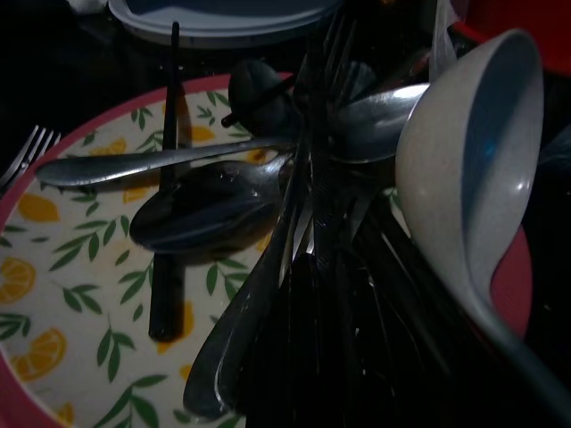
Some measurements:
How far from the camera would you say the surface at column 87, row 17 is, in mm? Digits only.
359
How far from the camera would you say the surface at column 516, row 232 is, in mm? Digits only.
132
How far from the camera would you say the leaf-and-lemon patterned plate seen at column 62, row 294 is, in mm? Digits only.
135
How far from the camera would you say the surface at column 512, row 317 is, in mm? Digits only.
114
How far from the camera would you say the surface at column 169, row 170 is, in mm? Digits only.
172
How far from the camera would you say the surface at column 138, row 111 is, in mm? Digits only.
208
